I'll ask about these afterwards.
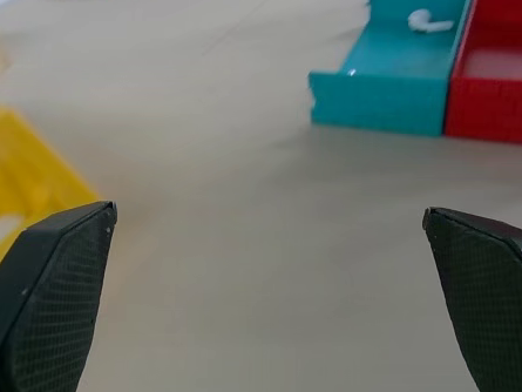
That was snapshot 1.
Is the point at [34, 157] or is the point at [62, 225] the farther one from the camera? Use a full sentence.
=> Measured from the camera, the farther of the point at [34, 157] and the point at [62, 225] is the point at [34, 157].
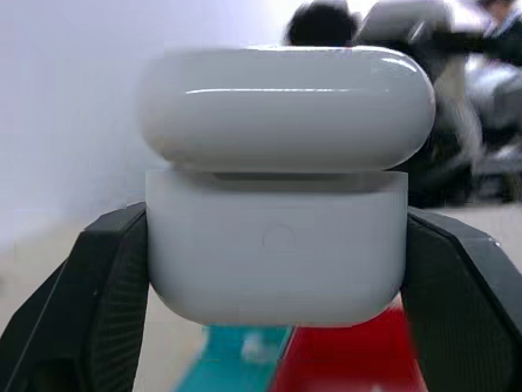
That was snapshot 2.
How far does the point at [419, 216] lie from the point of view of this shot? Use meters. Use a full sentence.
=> The point at [419, 216] sits 0.092 meters from the camera.
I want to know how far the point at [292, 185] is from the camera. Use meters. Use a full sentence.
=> Looking through the camera, the point at [292, 185] is about 0.086 meters away.
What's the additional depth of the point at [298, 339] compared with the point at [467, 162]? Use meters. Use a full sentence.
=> Compared with the point at [467, 162], the point at [298, 339] is farther from the lens by 0.082 meters.
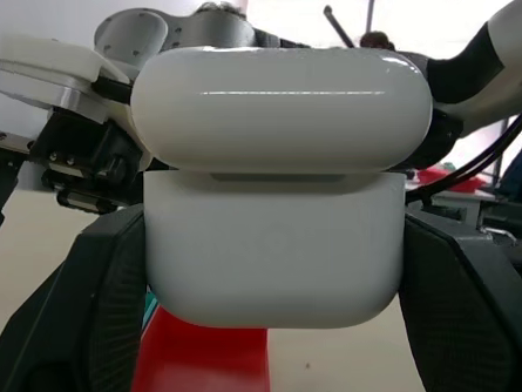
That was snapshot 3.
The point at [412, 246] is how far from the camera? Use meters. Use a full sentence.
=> Measured from the camera, the point at [412, 246] is 0.089 meters away.
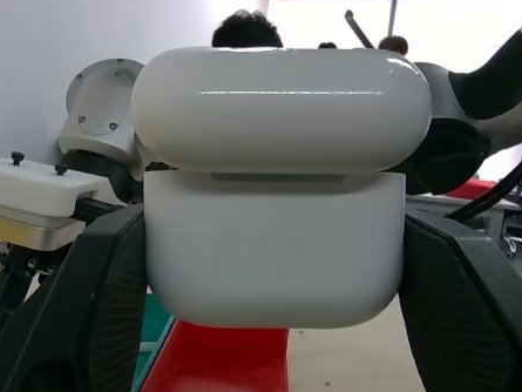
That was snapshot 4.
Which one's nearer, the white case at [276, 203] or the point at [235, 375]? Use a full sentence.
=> Between the white case at [276, 203] and the point at [235, 375], the lens is nearest to the white case at [276, 203].
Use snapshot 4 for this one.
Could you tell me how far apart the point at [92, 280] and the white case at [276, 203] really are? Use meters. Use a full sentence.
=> In the real scene, the point at [92, 280] and the white case at [276, 203] are separated by 0.035 meters, point to point.
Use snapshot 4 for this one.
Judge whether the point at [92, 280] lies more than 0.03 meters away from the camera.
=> Yep
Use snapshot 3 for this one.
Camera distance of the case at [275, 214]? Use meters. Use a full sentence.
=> The case at [275, 214] appears at a camera distance of 0.085 meters.
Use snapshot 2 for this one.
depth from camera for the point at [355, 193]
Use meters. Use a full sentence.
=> Relative to the camera, the point at [355, 193] sits at a depth of 0.086 meters.
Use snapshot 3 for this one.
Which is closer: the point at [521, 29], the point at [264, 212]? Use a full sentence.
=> Of the point at [521, 29] and the point at [264, 212], the camera is closer to the point at [264, 212].
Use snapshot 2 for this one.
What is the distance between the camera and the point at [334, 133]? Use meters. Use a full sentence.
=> The distance from the camera to the point at [334, 133] is 0.076 meters.
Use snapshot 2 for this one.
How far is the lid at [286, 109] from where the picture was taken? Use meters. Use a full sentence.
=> The lid at [286, 109] lies at roughly 0.075 meters from the camera.
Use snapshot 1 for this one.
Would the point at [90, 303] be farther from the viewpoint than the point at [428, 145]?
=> Nope
